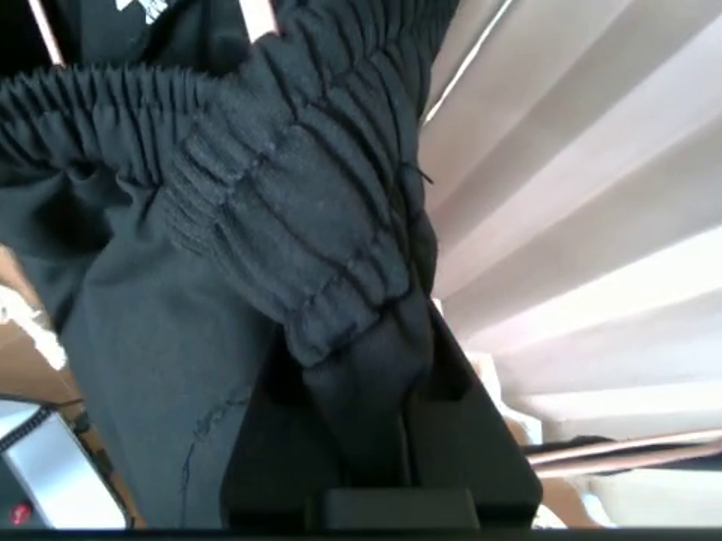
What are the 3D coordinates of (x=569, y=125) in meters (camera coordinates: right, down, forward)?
(0.290, -0.204, 0.709)

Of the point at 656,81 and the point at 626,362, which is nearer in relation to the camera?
the point at 656,81

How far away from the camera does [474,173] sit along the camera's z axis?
2.945ft

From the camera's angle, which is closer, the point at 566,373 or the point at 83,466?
the point at 83,466

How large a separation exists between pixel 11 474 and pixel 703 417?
3.736ft

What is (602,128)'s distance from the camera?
677 millimetres

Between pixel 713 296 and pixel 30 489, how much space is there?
3.475 ft

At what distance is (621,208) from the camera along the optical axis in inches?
28.76

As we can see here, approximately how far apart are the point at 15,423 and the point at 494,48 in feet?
3.115

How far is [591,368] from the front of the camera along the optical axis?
3.293 ft

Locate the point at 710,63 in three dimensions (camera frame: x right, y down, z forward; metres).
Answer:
(0.370, -0.220, 0.550)

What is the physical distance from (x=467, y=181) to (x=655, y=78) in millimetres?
365

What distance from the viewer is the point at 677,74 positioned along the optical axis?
0.578 m

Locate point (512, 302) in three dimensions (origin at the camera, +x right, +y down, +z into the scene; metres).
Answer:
(0.314, 0.068, 1.055)

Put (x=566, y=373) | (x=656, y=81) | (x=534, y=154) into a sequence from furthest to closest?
(x=566, y=373) > (x=534, y=154) > (x=656, y=81)

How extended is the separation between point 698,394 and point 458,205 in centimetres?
50.6

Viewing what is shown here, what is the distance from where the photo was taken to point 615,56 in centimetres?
61.5

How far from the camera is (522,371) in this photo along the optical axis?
119.5cm

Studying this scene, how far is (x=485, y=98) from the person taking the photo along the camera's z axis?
0.786 meters

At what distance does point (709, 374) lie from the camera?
0.798 meters

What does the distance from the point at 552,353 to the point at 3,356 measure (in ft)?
3.851

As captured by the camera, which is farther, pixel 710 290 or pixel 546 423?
pixel 546 423

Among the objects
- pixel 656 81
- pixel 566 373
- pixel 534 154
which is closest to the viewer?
pixel 656 81
